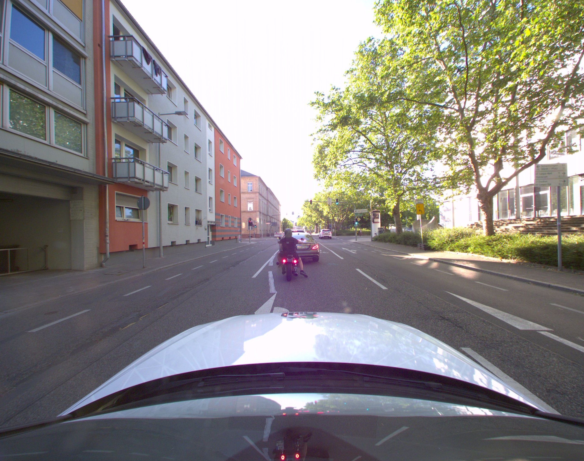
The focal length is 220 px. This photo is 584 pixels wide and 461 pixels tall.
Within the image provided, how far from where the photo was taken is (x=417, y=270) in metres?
8.16

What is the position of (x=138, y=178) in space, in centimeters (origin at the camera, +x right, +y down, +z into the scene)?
(-737, -233, 1021)

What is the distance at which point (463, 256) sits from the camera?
1081 cm

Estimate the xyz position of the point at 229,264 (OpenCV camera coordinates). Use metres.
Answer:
(-3.28, 1.69, 10.72)

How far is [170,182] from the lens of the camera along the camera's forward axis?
14.6 meters

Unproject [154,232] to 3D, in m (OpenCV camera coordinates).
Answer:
(-8.34, 0.21, 12.90)

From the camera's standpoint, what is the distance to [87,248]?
8.99 meters

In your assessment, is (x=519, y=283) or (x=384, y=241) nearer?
(x=519, y=283)

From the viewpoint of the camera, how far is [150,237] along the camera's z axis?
12461mm

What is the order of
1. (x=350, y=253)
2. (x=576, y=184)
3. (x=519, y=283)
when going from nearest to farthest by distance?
1. (x=519, y=283)
2. (x=350, y=253)
3. (x=576, y=184)

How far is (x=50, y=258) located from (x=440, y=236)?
19.7m

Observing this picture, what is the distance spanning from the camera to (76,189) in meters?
9.00

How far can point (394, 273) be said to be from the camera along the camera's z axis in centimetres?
757

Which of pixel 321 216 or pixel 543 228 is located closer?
pixel 543 228

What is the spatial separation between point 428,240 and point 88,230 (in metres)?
18.5

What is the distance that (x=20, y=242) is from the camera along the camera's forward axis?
909 cm

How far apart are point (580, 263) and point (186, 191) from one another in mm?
20232

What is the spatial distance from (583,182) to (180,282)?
2837cm

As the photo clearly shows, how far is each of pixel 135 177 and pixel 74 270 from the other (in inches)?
175

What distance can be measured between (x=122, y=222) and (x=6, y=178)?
3923 mm

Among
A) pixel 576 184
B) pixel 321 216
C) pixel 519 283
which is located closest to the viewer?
pixel 519 283

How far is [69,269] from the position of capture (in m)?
8.94

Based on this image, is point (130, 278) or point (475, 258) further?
point (475, 258)
